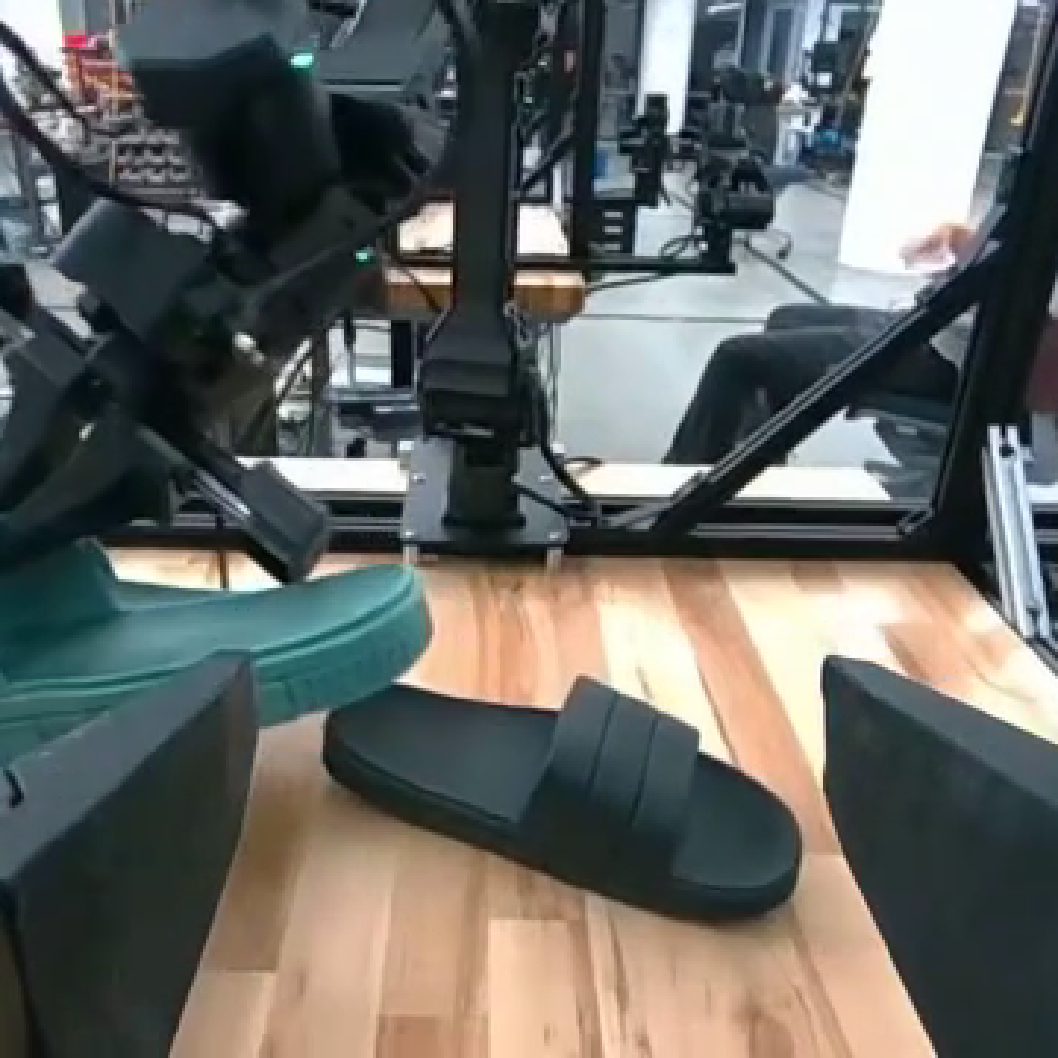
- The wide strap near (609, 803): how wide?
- 6.5 cm.
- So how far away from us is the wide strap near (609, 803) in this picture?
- 42.3 cm.
